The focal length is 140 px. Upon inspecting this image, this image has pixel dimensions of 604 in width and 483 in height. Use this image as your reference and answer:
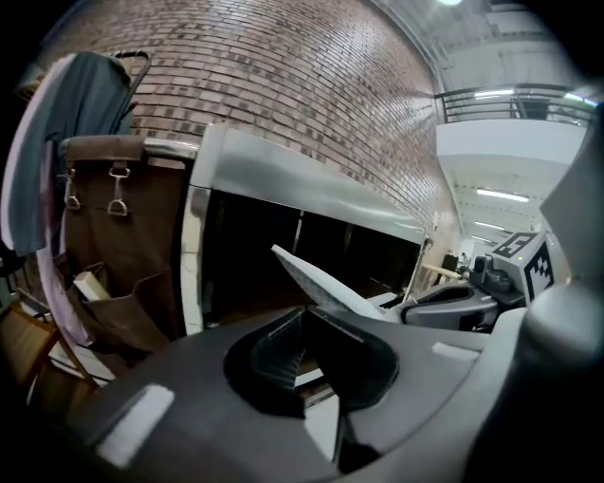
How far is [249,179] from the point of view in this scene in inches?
6.49

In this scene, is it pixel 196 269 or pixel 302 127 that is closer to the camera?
pixel 196 269

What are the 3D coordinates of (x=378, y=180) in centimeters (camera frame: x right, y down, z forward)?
(62.3, -49.0, 102.4)

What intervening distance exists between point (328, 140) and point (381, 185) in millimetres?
607

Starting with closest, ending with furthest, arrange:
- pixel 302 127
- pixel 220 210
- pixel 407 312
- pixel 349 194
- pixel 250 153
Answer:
pixel 407 312 < pixel 250 153 < pixel 349 194 < pixel 220 210 < pixel 302 127

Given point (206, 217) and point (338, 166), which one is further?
point (338, 166)

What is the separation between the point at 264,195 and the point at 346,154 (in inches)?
35.07

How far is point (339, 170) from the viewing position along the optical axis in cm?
83.2

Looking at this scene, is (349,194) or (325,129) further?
(325,129)

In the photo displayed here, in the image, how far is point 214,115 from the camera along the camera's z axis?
45.7cm

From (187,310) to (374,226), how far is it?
1.256ft

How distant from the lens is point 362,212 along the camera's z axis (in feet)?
0.904

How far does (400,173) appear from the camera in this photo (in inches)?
45.59

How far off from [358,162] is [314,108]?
1.516 feet

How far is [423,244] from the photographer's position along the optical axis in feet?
1.750

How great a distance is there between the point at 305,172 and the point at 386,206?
0.232m

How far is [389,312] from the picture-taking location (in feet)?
0.457

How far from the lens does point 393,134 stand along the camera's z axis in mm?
1002

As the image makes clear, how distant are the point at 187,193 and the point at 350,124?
42.65 inches

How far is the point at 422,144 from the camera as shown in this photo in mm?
1307

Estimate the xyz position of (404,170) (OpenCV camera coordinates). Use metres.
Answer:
(1.046, -0.721, 1.183)

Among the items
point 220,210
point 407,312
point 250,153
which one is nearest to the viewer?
point 407,312

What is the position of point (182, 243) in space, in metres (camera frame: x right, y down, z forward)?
(-0.142, 0.003, 0.141)
